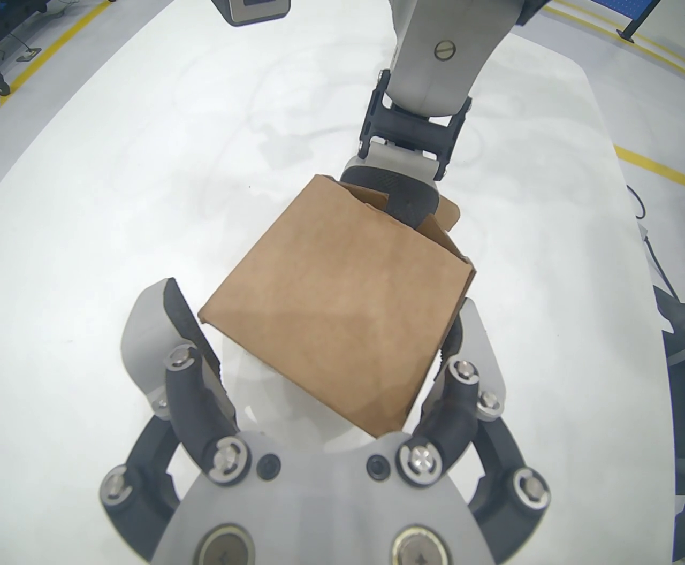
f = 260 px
(1) I want to know how far the surface at x=319, y=329 is from the camera. Use millimeters.
Solution: 89 mm
(2) Does the surface at x=446, y=258 lie beyond 220 mm of the camera? (Y/N)
Solution: N
(3) Between the surface at x=218, y=118 and the surface at x=261, y=35, which is nearer the lens?
Solution: the surface at x=218, y=118
(4) Camera distance of the surface at x=371, y=30? Use millimeters.
Solution: 299 mm
(5) Work out how far the surface at x=275, y=174 is from the camera's viewpoint. Use millimeters.
Solution: 211 mm
(6) how far is the surface at x=218, y=118 from the surface at x=319, y=329 in real life
Use millimeters.
Solution: 238 mm
(7) Need depth of the surface at x=371, y=319 from the camera. Use millimeters.
Solution: 96 mm
